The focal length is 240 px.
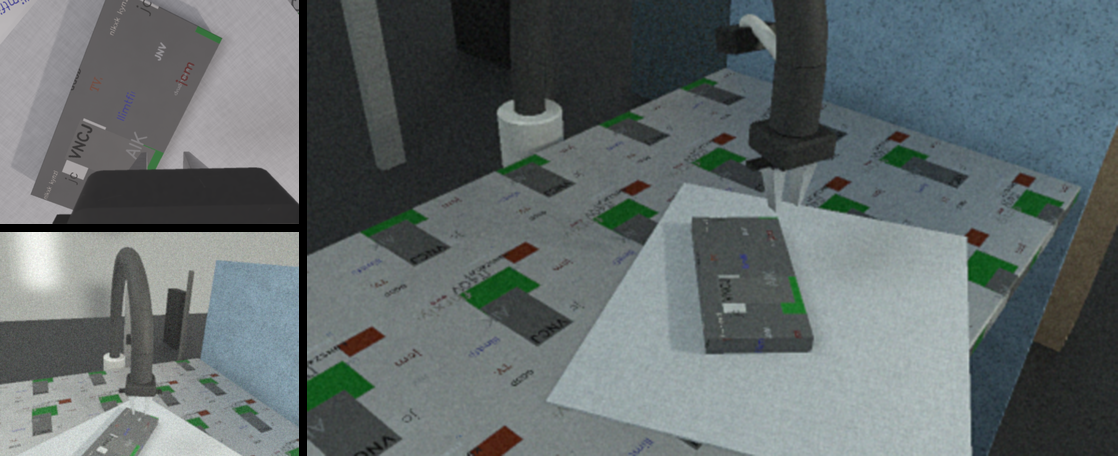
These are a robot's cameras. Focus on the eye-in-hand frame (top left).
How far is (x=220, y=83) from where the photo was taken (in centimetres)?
23.1

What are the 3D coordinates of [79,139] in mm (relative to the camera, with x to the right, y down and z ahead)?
(-64, 25, 220)

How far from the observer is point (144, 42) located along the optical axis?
20.0cm

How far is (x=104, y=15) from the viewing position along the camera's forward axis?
0.19 m

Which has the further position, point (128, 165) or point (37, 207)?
point (37, 207)

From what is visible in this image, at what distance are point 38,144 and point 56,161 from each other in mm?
32

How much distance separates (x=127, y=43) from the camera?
0.20 m

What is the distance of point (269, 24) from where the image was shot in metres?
0.22

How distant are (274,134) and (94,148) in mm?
180

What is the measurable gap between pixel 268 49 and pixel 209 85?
0.06 metres

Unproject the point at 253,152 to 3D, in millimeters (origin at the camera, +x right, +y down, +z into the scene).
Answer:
(108, 42, 251)

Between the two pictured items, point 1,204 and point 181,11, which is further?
point 1,204

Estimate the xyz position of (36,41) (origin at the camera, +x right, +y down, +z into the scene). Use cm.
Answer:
(-10.2, -6.3, 21.6)

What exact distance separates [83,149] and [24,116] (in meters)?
0.07

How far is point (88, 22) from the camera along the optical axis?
21.4 centimetres

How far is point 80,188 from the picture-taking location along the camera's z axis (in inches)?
9.17

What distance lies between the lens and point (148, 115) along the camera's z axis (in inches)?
8.52

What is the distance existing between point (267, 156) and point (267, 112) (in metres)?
0.05

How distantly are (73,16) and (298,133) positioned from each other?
0.25 meters

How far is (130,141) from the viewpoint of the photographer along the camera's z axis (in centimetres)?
22.2
